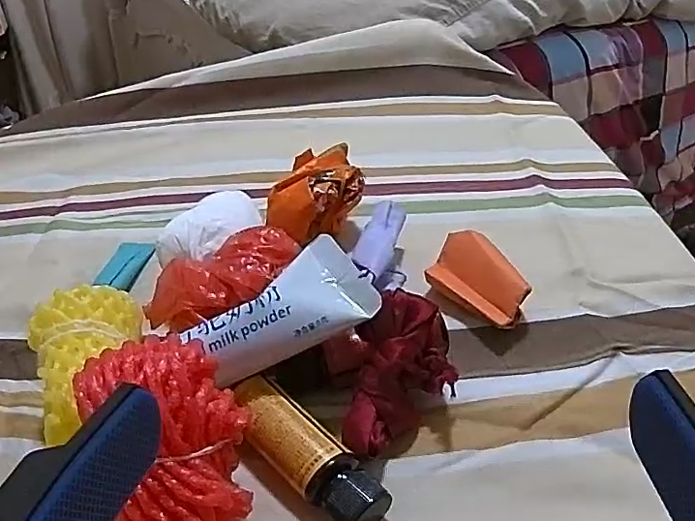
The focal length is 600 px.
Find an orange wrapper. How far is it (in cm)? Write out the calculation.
Pixel: (317, 189)
Edges: (288, 173), (349, 213)
Apparent size = √((349 - 288)² + (213 - 173)²) = 73 px
Actual size ≈ 3.8 cm
Depth = focal length × actual size / apparent size = 600 × 3.8 / 73 = 31.2 cm
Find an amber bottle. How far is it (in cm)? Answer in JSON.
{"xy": [313, 455], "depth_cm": 18.7}
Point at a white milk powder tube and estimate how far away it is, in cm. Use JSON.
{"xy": [279, 324], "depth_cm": 20.7}
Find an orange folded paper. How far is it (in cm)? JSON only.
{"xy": [477, 291], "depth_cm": 26.9}
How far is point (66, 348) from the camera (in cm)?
19.2
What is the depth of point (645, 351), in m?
0.24
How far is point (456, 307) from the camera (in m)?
0.27
